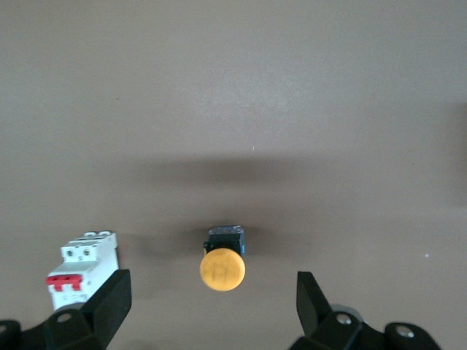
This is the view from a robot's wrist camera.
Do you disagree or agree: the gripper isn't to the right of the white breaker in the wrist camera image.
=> disagree
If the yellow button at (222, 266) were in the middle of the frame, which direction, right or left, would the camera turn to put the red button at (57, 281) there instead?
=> left
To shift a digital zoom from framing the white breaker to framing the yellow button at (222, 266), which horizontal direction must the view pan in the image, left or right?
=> right
